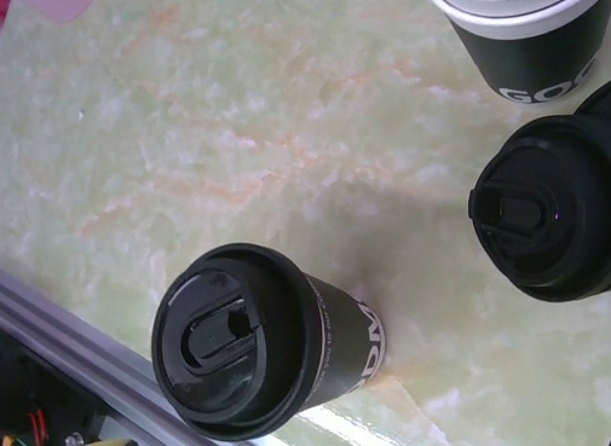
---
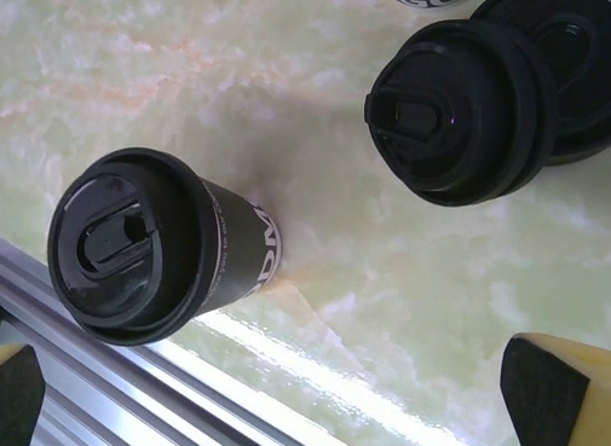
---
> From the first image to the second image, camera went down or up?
Down
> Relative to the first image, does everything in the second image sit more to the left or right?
Left
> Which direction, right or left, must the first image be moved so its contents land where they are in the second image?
Left
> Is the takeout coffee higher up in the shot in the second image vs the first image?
Yes
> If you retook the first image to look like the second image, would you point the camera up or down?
Down
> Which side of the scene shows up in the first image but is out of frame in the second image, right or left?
Left
